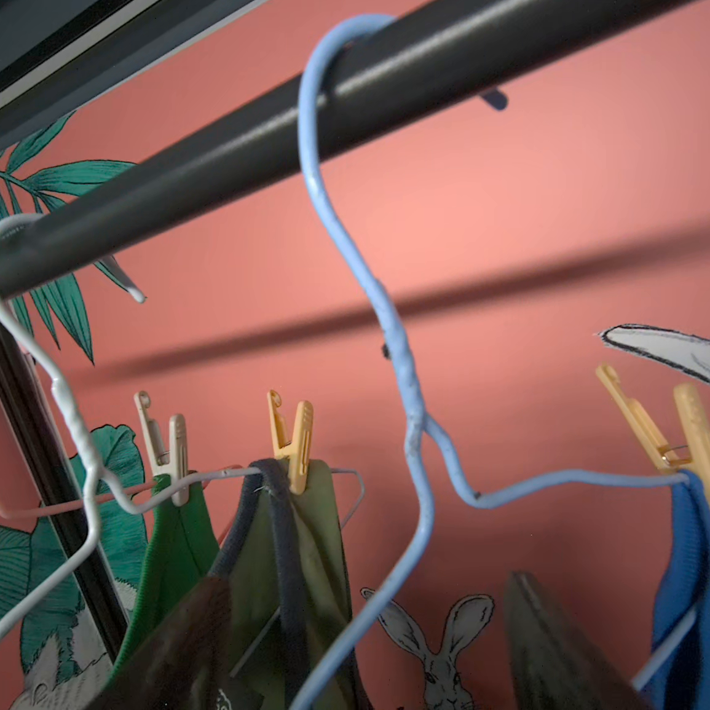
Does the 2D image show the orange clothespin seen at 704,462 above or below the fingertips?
In the 2D image, the orange clothespin seen at 704,462 is above the fingertips.

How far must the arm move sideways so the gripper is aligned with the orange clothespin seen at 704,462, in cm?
12 centimetres right, approximately.

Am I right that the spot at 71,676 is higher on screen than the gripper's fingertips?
No.

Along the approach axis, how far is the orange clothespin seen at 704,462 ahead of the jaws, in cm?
About 5 centimetres.

